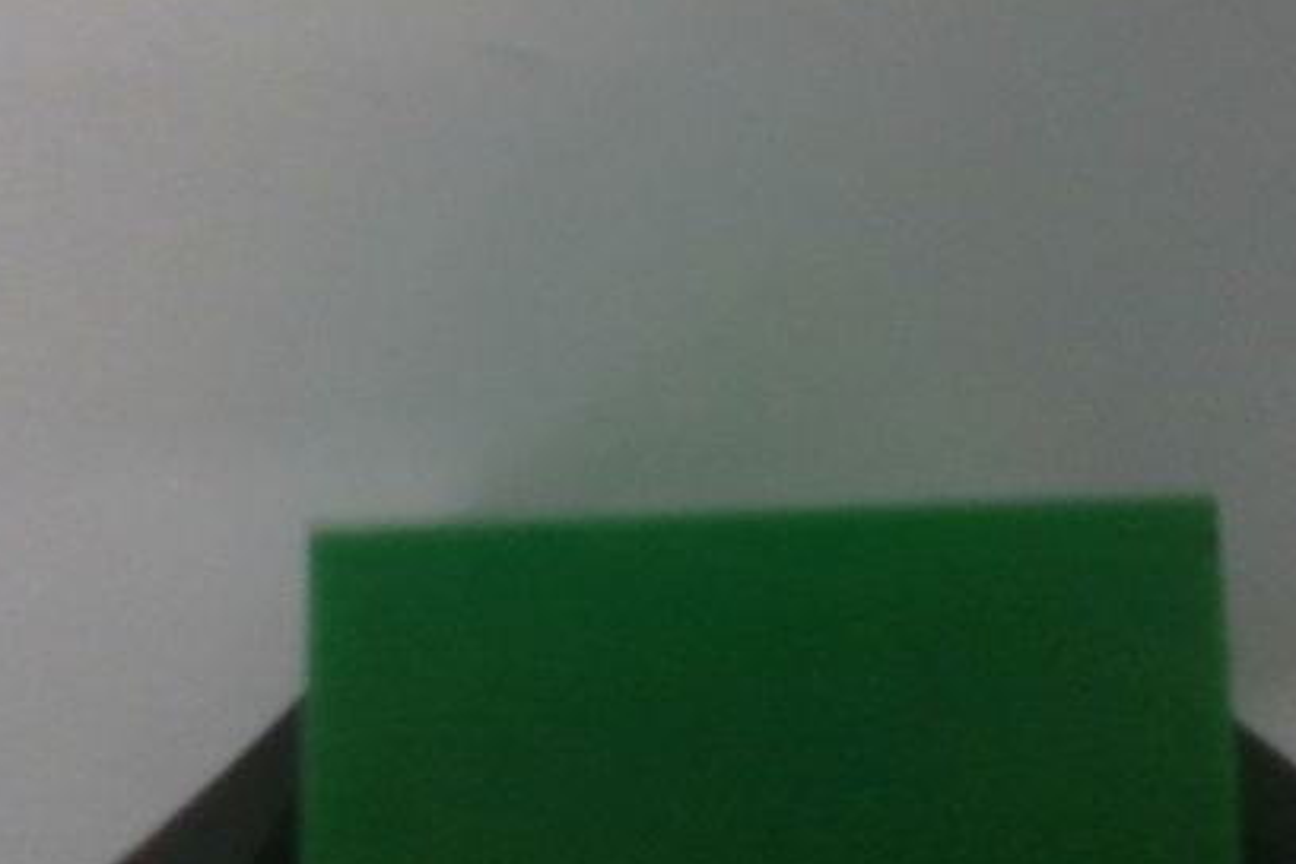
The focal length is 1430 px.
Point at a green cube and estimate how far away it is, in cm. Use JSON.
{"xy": [760, 732], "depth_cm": 8.6}
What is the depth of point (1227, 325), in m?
0.14
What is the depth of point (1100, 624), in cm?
9.3
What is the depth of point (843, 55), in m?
0.14
